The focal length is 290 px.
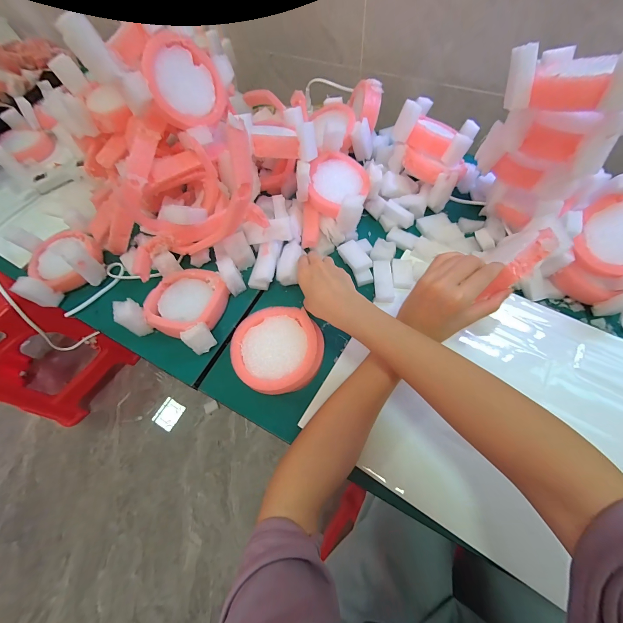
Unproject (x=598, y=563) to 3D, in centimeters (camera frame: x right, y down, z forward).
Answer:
(16.0, 14.0, 16.0)

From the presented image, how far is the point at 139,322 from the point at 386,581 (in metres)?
0.46

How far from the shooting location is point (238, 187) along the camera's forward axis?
0.32m

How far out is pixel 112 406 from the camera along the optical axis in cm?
111.3

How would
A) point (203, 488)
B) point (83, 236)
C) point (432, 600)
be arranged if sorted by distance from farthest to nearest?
1. point (203, 488)
2. point (83, 236)
3. point (432, 600)

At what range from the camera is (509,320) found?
386 mm

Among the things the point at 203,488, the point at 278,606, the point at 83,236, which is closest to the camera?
the point at 278,606

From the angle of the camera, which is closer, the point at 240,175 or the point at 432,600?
the point at 240,175

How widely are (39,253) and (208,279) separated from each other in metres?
0.28

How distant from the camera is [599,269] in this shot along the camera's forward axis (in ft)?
1.13

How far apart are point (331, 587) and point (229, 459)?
0.87 meters

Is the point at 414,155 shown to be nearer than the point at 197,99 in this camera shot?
No

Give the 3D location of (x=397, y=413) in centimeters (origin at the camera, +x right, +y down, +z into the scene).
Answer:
(9.8, 11.5, 32.6)

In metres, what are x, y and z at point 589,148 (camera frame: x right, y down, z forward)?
(0.274, -0.161, 0.284)

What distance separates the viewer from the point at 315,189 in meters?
0.43

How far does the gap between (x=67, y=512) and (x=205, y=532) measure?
0.47 m

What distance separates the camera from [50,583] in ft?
2.81

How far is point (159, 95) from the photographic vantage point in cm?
35.6

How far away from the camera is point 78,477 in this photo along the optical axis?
1.01 metres

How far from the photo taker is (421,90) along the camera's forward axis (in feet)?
2.03

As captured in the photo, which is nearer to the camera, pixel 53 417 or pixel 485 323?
pixel 485 323

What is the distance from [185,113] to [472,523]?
0.58 m

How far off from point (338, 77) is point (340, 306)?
67.2cm
